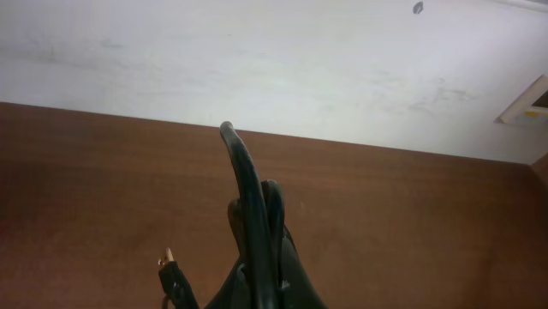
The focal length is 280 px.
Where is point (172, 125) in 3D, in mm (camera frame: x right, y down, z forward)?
(-235, -67, 638)

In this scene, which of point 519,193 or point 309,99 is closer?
point 309,99

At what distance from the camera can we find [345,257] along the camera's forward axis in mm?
502

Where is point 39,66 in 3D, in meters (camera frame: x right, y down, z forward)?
(-0.455, -0.171, 0.532)

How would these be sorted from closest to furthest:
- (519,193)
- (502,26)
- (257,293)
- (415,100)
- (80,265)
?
(257,293) < (80,265) < (502,26) < (415,100) < (519,193)

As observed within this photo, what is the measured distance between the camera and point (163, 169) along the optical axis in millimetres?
553

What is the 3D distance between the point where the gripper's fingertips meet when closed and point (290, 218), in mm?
449

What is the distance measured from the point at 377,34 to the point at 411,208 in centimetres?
37.0

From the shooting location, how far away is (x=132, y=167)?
542mm

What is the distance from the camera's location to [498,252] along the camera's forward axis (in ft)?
1.88

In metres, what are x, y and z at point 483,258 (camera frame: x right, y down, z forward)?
(0.422, 0.209, 0.556)

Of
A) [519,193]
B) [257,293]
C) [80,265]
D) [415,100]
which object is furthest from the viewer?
[519,193]

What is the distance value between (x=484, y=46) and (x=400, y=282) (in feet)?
1.56

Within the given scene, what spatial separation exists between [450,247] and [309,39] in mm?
499

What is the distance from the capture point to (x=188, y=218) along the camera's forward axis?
19.48 inches

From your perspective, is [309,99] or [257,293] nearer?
[257,293]

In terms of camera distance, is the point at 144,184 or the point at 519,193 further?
the point at 519,193

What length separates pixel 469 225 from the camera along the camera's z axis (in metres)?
0.61

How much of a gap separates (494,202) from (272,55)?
0.64 meters

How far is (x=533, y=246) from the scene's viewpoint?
60.2cm

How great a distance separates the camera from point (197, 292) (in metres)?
0.42

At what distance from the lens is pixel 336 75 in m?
0.57

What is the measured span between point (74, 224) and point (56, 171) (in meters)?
0.13

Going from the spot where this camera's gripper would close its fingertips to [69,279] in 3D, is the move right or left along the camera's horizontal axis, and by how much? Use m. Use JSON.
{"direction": "left", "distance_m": 0.294}

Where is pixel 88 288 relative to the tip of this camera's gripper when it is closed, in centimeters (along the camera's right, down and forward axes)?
(-26.4, 15.7, 29.7)

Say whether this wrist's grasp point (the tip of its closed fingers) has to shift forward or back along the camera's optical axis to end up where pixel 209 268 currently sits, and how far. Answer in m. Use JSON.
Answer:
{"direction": "forward", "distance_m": 0.348}

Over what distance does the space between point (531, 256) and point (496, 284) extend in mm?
142
